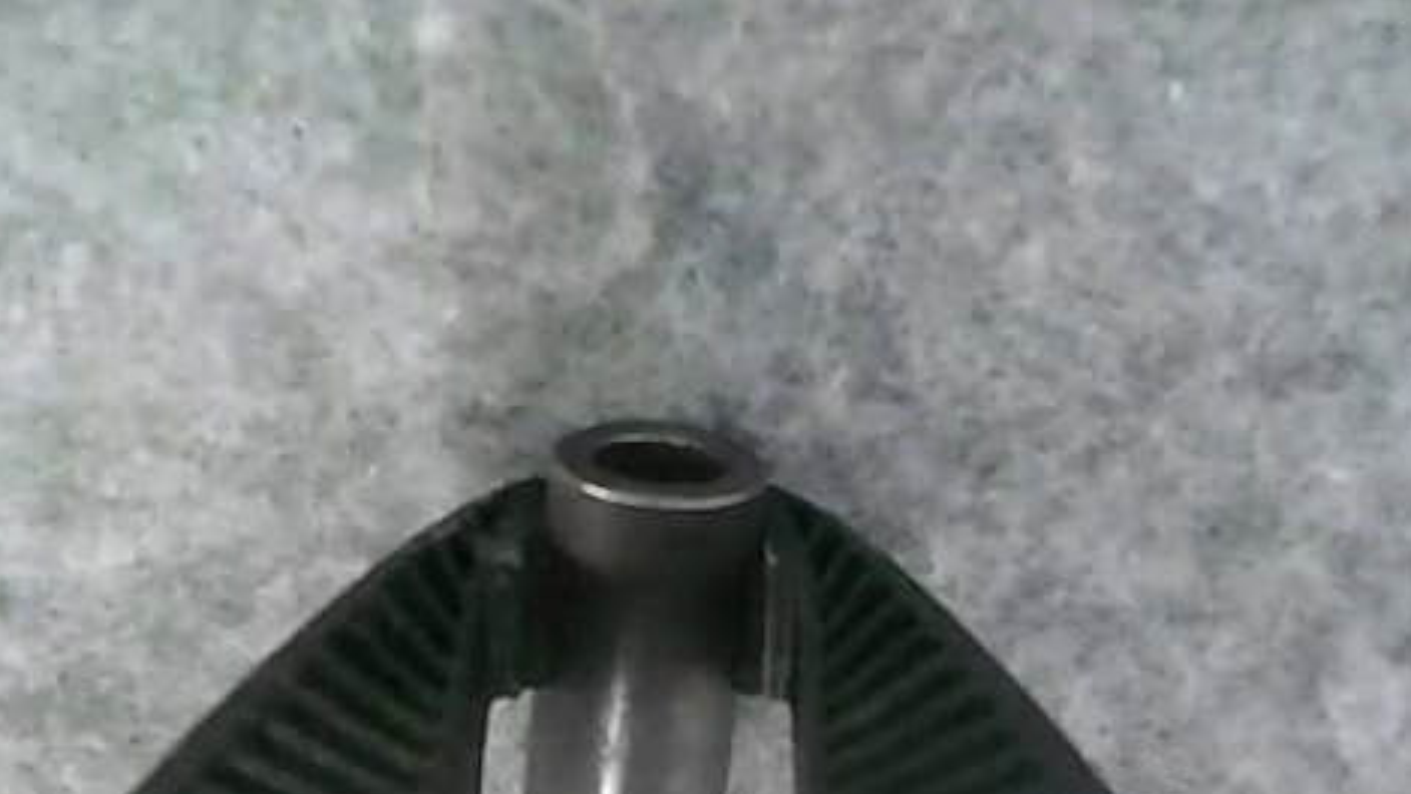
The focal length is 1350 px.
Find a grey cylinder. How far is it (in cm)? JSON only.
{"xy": [651, 503], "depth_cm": 10.6}
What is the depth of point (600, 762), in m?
0.11
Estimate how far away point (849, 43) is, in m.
0.11
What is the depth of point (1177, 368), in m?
0.12
